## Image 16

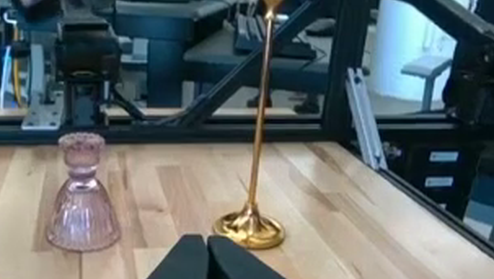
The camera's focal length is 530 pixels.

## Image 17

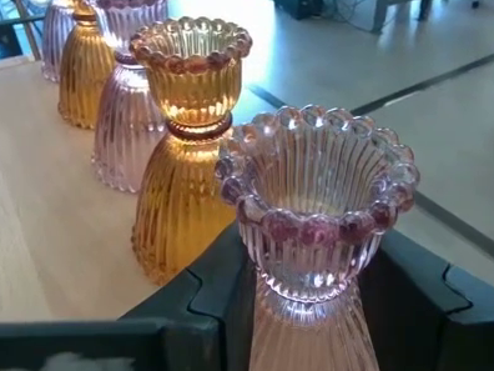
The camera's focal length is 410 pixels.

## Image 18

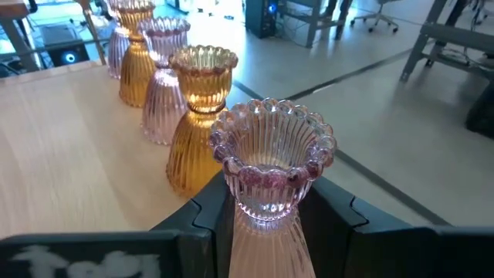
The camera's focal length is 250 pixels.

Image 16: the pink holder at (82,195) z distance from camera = 17.4 in
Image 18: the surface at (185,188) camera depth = 6.8 in
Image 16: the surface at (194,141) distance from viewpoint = 29.3 in
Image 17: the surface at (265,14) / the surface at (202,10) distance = 21.7 in
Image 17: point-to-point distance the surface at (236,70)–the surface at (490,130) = 88.1 in
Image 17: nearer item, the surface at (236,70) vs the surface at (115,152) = The surface at (236,70)
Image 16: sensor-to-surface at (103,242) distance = 17.7 in
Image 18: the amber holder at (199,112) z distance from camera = 6.1 in
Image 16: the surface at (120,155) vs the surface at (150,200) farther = The surface at (120,155)
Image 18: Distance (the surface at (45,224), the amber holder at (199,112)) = 4.7 in
